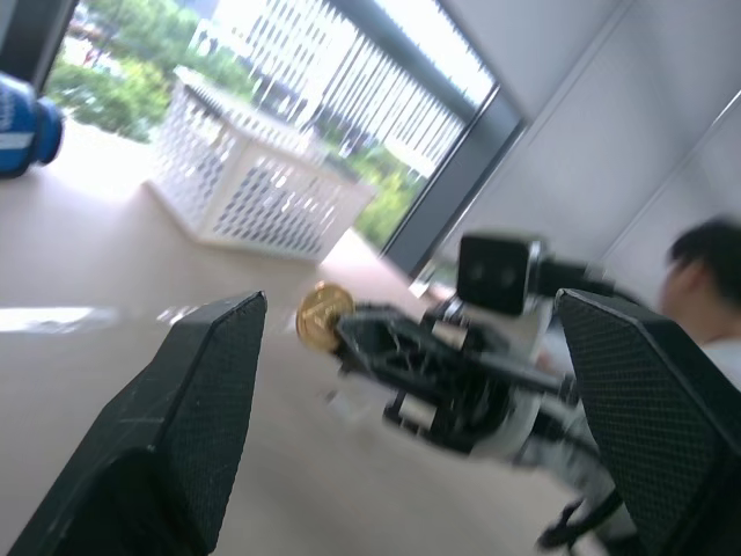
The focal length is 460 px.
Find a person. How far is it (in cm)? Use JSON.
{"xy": [708, 279], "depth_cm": 87.9}
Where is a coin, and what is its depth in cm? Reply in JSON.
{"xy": [323, 315], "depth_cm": 19.4}
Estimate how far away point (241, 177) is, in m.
0.464
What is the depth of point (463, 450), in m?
0.202
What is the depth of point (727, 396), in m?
0.060
